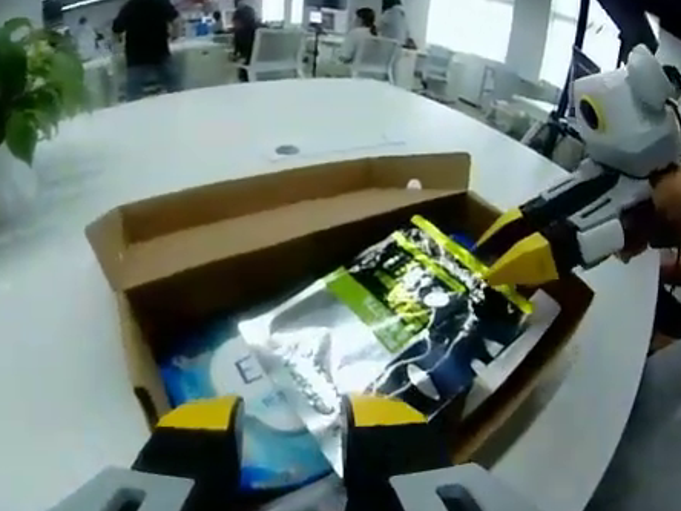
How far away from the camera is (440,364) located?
0.566 ft

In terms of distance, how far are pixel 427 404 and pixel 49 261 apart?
1.266 ft

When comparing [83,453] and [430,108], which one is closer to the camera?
[83,453]

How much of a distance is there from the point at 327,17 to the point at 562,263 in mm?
4070

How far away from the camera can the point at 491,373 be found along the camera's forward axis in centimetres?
16.8

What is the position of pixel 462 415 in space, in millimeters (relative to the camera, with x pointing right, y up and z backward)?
(74, -92, -164)

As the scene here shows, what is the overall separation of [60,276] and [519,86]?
5.13 meters

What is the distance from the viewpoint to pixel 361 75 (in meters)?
2.73

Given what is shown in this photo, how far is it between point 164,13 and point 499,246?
9.259ft

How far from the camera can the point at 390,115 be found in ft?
2.47

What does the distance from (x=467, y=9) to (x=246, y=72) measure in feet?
13.66

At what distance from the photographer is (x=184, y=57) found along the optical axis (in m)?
2.23

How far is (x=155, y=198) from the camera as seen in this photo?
0.896 feet

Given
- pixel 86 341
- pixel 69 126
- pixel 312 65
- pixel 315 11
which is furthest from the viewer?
pixel 312 65

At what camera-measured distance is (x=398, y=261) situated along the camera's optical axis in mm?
224

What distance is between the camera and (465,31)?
409.2cm

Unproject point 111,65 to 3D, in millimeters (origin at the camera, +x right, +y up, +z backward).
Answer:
(-1935, 1698, -1940)

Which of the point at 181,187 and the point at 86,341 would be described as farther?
the point at 181,187

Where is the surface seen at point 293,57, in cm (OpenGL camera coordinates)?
(-34.1, 167.0, -235.4)

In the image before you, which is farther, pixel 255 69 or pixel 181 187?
pixel 255 69

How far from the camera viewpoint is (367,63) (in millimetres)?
2667

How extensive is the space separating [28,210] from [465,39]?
577.2 centimetres

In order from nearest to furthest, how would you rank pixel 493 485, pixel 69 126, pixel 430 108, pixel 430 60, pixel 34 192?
pixel 493 485, pixel 34 192, pixel 69 126, pixel 430 108, pixel 430 60
